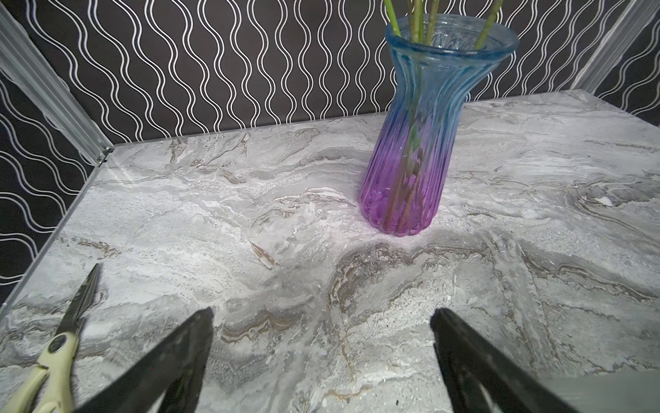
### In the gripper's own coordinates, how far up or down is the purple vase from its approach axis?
Offset is 8.8cm up.

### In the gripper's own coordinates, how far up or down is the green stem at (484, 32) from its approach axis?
Offset is 11.2cm up.

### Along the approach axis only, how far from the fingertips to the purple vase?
12.9cm.

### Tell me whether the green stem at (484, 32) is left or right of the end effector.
Right for the green stem at (484, 32).

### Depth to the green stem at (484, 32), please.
It's 17.6cm away.

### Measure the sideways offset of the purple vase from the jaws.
For the purple vase: 8.9cm to the right.

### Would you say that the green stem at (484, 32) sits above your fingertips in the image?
Yes.

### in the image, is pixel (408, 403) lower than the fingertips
Yes.

